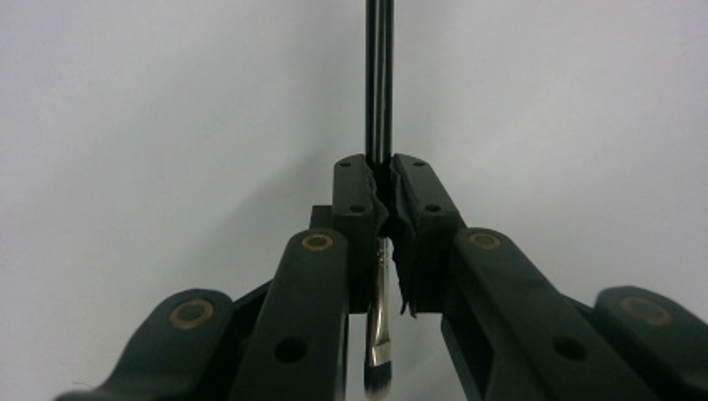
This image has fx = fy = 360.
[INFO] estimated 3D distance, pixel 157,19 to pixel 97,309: 11.0 centimetres
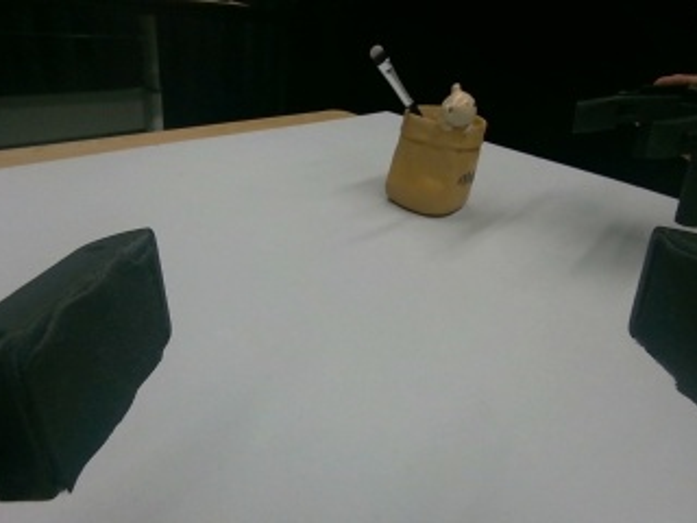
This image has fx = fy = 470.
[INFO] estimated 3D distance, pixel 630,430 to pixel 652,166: 54.1 centimetres
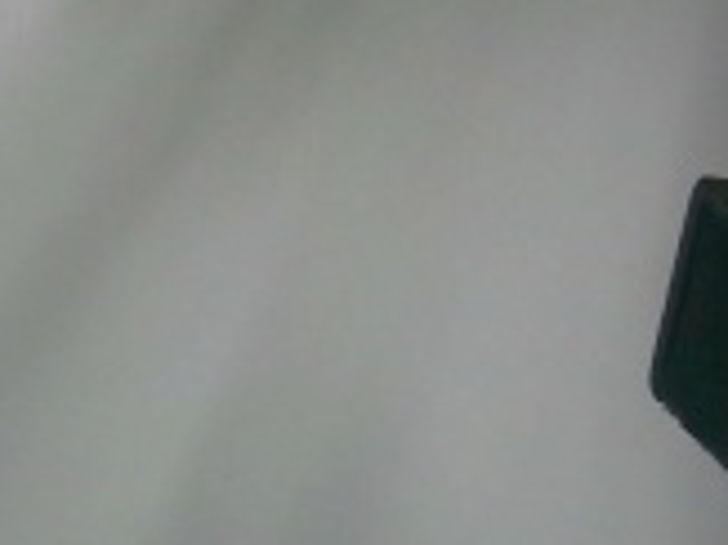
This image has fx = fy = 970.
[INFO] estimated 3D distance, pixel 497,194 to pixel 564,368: 5.1 centimetres
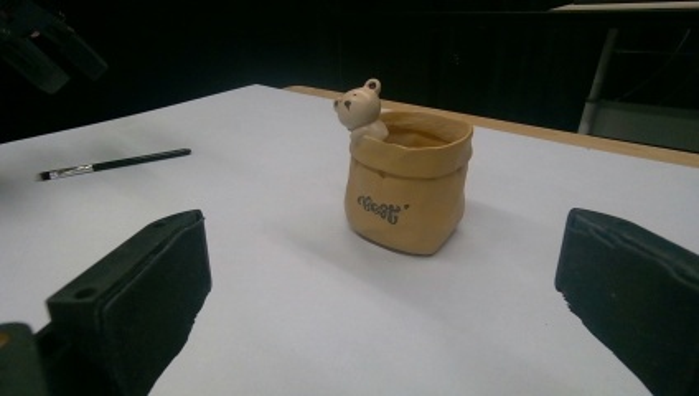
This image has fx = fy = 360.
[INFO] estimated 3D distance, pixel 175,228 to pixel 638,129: 180.3 centimetres
